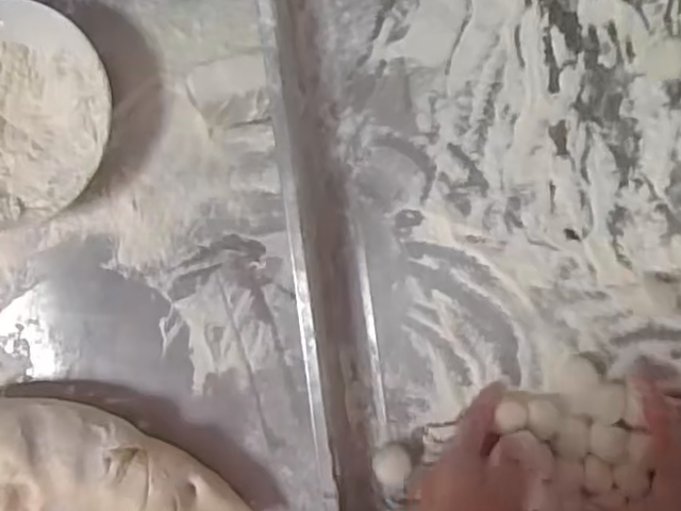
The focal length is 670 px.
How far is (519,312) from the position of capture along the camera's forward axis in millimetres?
499

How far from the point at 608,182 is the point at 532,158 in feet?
0.182

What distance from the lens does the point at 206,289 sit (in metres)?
0.519

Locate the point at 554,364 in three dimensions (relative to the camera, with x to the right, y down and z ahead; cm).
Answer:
(15.2, 7.9, 49.6)

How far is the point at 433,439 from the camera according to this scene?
1.641 ft

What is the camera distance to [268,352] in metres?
0.516

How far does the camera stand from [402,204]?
0.490 m

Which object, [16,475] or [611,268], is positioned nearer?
[16,475]

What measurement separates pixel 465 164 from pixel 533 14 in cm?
11.1

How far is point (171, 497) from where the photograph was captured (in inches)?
17.63

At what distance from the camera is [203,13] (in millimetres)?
541

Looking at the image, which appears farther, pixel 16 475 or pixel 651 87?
pixel 651 87

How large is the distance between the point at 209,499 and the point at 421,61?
34.4 centimetres

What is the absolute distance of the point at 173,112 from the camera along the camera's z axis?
533 millimetres

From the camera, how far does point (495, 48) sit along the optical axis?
0.487 metres

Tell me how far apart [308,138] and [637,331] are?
27.2 centimetres

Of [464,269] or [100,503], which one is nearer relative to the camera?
[100,503]

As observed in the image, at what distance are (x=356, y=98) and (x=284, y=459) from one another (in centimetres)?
27.4

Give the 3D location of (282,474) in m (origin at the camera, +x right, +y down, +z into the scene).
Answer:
(-0.045, 0.168, 0.506)

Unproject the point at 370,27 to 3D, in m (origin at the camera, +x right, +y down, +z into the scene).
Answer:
(0.020, -0.159, 0.482)

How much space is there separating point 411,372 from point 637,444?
16.2cm
